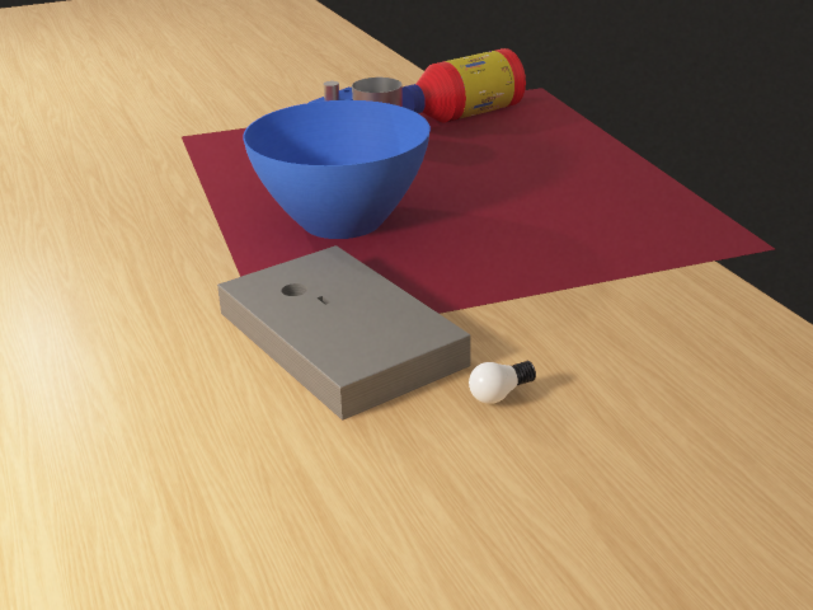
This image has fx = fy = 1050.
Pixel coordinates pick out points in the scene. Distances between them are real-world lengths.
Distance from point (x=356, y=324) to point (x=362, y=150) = 27.4 centimeters
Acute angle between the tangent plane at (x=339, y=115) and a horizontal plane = 76 degrees
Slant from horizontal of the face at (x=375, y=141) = 65 degrees
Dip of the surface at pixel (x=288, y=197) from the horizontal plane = 63 degrees
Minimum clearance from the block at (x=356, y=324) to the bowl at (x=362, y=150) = 3.7 centimeters
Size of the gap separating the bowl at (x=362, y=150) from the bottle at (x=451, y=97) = 14.8 centimeters
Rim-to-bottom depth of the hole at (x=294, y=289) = 0.8 centimeters
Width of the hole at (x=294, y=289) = 1.9 centimeters
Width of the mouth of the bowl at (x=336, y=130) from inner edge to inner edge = 15.0 centimeters
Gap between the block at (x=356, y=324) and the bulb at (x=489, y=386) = 2.5 centimeters
